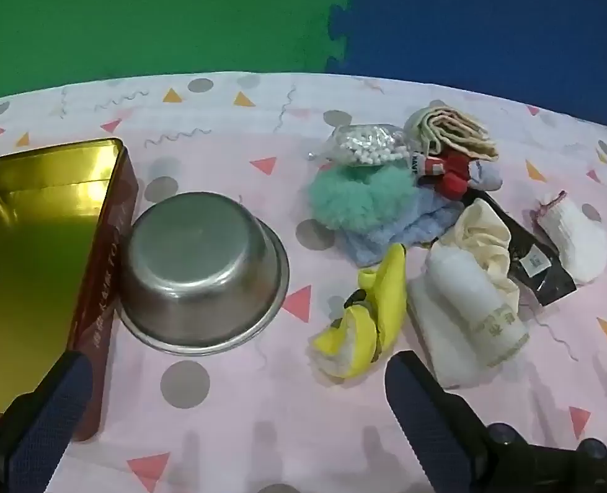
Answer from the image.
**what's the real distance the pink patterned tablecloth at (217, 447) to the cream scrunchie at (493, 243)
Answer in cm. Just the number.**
22.5

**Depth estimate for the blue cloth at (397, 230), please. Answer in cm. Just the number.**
27.3

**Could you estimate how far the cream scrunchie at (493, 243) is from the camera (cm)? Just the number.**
25.0

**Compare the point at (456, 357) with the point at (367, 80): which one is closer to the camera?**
point at (456, 357)

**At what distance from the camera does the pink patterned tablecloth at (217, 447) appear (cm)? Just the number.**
19.6

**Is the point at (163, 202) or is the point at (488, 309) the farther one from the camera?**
point at (163, 202)

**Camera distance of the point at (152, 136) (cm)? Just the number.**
36.3

